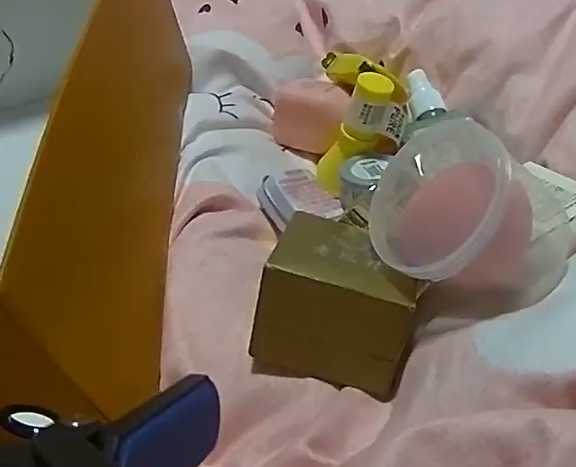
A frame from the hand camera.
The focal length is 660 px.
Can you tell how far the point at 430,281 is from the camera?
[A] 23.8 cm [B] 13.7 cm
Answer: A
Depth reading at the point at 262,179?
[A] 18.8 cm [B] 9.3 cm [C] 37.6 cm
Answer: C
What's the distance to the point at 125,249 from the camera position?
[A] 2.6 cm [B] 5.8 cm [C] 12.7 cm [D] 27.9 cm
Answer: D
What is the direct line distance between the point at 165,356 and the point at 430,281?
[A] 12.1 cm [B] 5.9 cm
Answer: A
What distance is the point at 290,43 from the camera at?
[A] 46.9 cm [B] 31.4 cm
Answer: A
